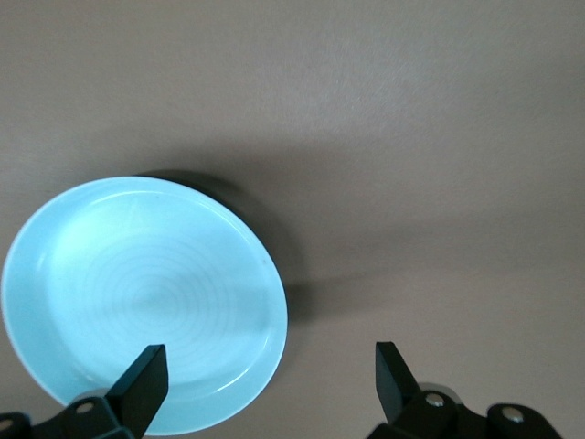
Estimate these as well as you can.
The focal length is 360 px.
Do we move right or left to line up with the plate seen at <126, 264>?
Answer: Left
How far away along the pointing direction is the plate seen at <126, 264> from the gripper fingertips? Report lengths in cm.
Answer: About 7.6 cm
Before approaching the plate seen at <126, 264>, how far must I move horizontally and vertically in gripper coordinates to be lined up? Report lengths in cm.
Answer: 10.1 cm left, 2.2 cm up
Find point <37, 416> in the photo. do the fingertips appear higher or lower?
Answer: Higher
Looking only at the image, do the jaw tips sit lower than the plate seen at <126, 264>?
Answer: Yes
